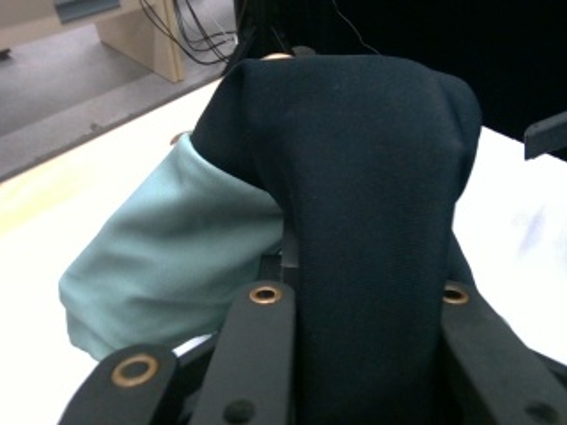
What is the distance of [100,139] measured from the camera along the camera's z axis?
451 millimetres

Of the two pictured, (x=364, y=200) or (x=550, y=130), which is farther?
(x=550, y=130)

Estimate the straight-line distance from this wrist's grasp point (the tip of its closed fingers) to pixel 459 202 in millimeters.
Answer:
304

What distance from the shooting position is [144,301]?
4.38 inches

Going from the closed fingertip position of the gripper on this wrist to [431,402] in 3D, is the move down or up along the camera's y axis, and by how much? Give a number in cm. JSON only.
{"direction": "down", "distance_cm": 2.6}

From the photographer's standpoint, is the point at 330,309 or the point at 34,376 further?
the point at 34,376

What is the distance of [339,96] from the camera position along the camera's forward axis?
7.6 cm

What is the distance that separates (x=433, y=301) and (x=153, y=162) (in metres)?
0.375

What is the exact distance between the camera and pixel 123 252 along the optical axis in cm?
10.7

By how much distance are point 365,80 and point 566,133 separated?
26.0 centimetres

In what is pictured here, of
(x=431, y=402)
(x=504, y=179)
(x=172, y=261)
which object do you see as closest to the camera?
(x=431, y=402)

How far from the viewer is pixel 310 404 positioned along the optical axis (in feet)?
0.226

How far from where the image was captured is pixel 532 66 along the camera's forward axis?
2.449 ft

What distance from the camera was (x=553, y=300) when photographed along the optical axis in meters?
0.300

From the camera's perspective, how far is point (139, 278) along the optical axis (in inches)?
4.29

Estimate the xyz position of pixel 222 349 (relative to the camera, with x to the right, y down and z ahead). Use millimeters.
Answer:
(-10, 22, 62)

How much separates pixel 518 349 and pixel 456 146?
0.121ft

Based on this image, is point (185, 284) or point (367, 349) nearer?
point (367, 349)

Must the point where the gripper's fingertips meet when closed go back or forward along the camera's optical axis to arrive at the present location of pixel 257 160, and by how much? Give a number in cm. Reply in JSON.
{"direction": "back", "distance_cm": 2.5}

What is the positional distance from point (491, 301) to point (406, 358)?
277 mm

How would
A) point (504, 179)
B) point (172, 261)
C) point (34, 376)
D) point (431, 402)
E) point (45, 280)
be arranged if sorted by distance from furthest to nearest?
1. point (504, 179)
2. point (45, 280)
3. point (34, 376)
4. point (172, 261)
5. point (431, 402)

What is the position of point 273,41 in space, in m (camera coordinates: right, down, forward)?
(-0.035, -0.625, 1.404)

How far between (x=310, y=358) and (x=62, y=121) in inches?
64.57

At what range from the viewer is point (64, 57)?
1.762 metres

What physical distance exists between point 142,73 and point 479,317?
1.850 m

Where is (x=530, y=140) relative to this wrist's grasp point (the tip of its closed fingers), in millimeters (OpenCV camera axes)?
(160, -58, 149)

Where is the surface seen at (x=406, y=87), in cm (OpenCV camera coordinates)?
(2.4, -2.4, 7.4)
